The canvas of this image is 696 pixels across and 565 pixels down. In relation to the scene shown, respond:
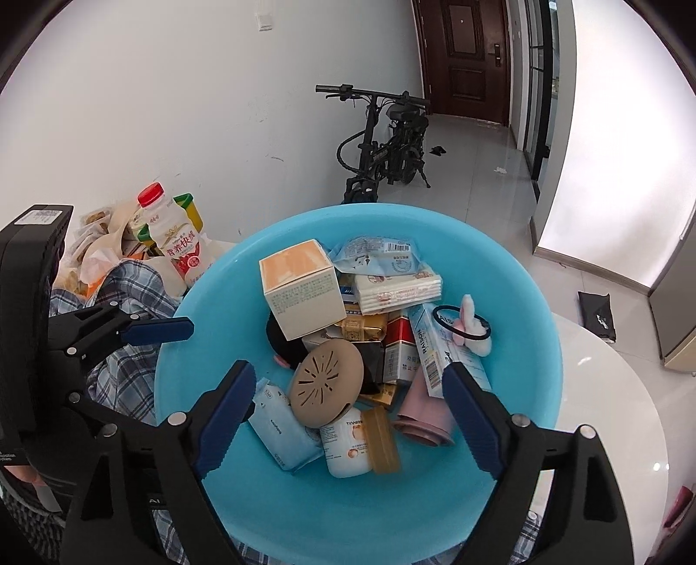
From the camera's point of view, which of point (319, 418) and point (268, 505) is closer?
point (268, 505)

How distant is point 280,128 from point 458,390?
1.255 m

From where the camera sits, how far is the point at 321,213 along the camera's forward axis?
0.273 metres

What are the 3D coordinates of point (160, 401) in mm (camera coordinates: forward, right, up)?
(146, -133, -79)

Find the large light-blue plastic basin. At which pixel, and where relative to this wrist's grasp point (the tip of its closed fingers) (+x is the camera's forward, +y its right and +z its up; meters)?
(518, 278), offset (0.048, 0.133, 0.046)

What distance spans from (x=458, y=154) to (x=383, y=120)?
82.1 centimetres

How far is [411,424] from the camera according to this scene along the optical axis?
0.179 metres

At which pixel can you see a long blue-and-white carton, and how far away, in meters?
(444, 348), 0.188 meters

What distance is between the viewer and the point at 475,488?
101 millimetres

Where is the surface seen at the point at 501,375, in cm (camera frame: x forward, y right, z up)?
(17.6, 12.1, -6.6)

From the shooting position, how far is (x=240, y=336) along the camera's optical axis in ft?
0.832

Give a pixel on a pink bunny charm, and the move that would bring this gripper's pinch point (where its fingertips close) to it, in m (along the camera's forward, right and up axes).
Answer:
[468,324], offset (0.061, 0.093, 0.011)

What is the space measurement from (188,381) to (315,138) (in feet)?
4.632

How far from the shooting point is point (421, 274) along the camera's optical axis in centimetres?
22.5

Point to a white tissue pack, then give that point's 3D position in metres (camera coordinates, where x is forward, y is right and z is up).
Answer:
(398, 292), at (0.220, 0.043, -0.001)

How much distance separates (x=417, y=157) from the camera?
1.565 m

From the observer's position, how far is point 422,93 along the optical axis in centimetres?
281.5

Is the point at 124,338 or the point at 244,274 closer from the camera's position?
the point at 124,338

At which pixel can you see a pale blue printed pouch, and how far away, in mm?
(376, 254), 237 mm

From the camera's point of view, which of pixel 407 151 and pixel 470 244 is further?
pixel 407 151

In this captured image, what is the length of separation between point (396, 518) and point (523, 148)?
3266 millimetres

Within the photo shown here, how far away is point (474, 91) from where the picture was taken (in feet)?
8.163

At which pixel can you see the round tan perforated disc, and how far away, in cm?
(327, 381), 20.6 cm
